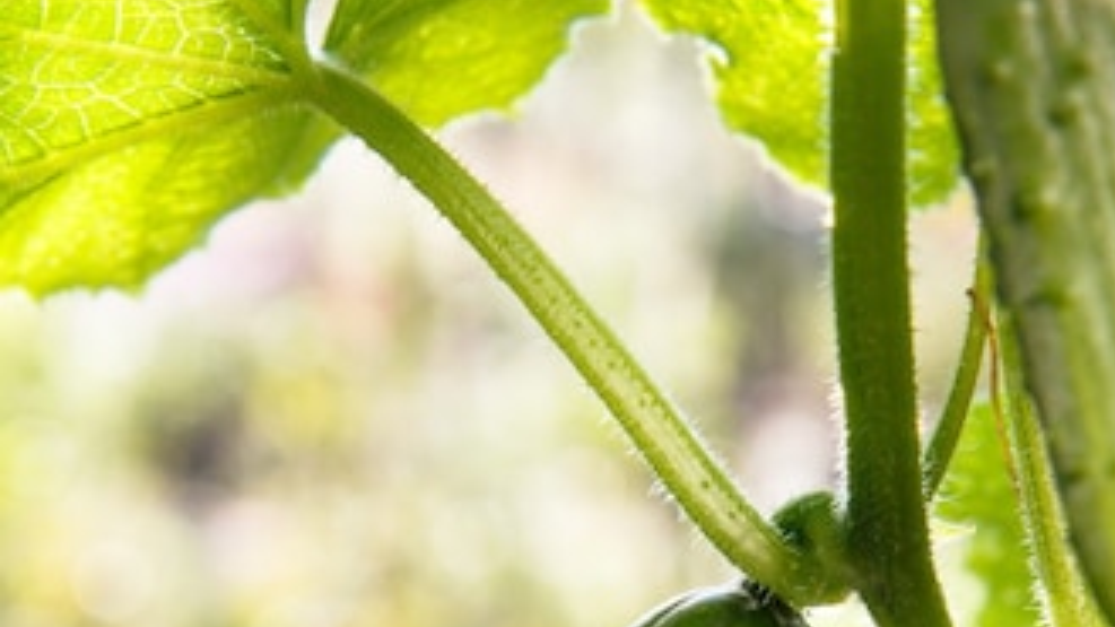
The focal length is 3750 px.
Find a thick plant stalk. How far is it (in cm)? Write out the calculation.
Pixel: (574, 333)
Opposite edges: (323, 62), (811, 598)
Size in the image = √((811 - 323)² + (598 - 62)²) = 725 px
True size ≈ 7.9 cm
Depth = focal length × true size / size in the image = 3750 × 7.9 / 725 = 40.9 cm
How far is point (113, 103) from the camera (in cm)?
45.5
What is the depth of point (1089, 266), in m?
0.34
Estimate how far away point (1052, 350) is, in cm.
33.6
